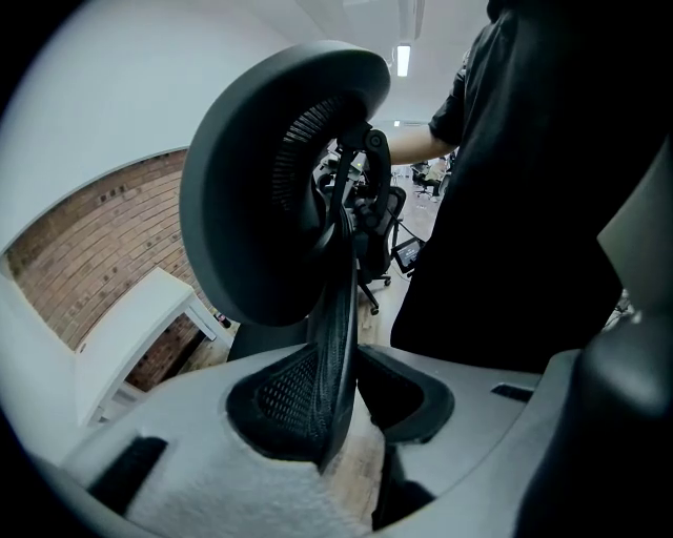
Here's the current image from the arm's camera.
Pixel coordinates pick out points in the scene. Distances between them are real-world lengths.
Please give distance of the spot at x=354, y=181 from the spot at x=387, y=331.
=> 44 inches
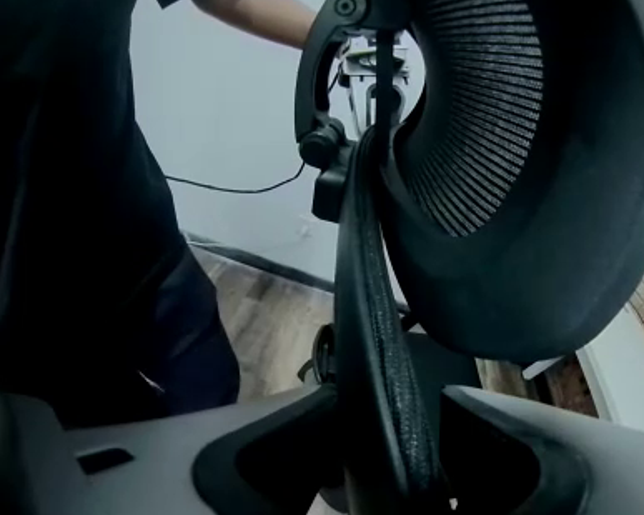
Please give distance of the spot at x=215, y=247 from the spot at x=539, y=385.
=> 84 inches
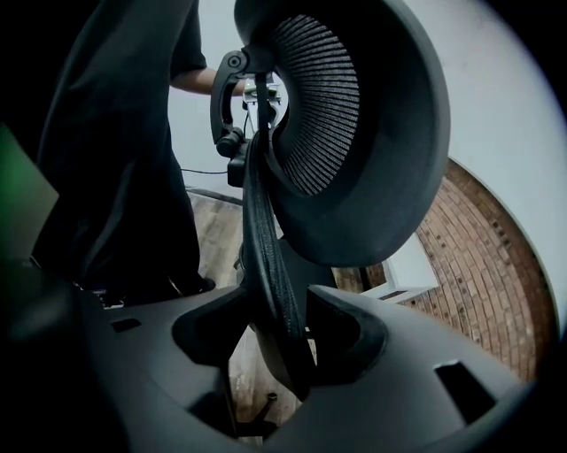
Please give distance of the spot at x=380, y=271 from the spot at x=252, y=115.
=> 66 inches
